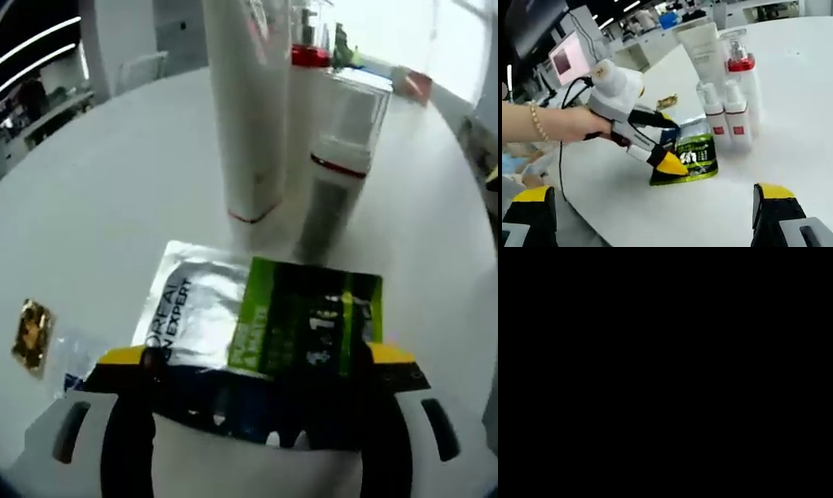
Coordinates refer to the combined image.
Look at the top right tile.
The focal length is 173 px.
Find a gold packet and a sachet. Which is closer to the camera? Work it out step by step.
Gold packet: pixel (667, 101), depth ≈ 50.5 cm
Sachet: pixel (695, 156), depth ≈ 27.9 cm
Comparison: 27.9 < 50.5
Answer: sachet
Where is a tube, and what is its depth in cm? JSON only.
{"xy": [702, 50], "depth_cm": 22.5}
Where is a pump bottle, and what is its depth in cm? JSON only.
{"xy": [741, 75], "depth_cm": 20.2}
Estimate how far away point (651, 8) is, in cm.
485.0
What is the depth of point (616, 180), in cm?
32.6
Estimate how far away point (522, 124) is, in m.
0.198
